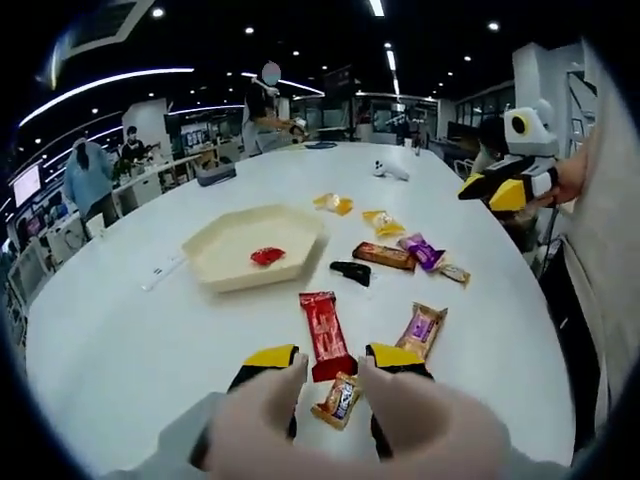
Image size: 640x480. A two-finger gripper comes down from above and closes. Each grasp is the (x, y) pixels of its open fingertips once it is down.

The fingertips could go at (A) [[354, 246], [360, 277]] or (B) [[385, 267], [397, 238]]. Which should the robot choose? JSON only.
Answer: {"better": "B", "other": "slips"}

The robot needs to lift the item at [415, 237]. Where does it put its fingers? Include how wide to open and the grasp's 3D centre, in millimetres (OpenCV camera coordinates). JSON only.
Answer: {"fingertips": [[389, 268], [396, 239]], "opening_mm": 75, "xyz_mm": [91, 7, 288]}

